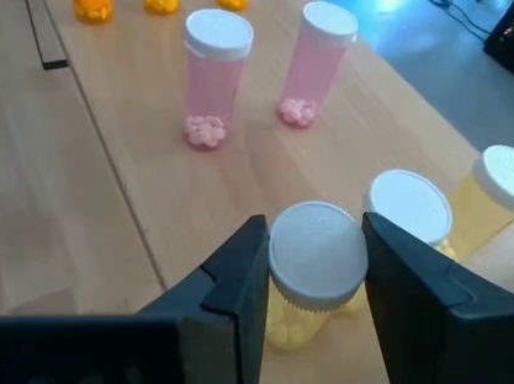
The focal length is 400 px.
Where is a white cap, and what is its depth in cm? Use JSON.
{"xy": [316, 244], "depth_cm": 9.5}
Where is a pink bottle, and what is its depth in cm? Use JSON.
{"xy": [217, 41], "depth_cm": 14.9}
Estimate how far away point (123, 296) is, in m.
0.283
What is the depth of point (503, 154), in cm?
14.8
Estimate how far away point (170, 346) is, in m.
0.035
